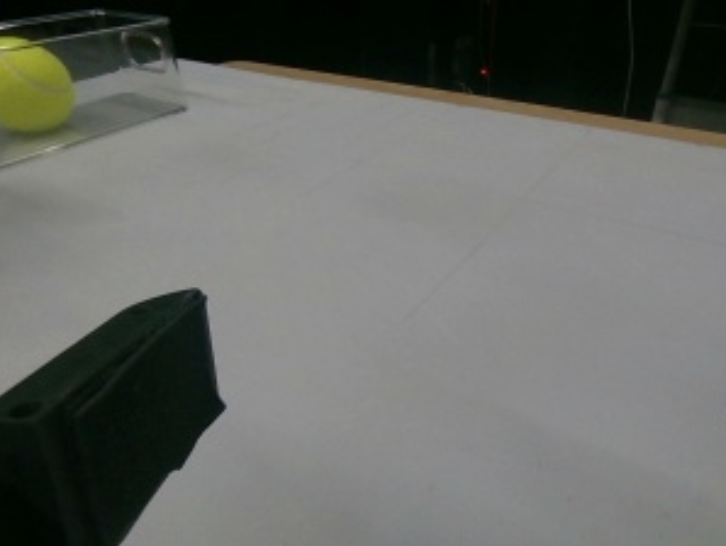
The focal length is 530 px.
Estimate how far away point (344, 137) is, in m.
0.405
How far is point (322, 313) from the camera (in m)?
0.227
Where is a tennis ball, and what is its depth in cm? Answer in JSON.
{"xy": [20, 84], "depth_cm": 35.0}
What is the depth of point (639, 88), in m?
1.536
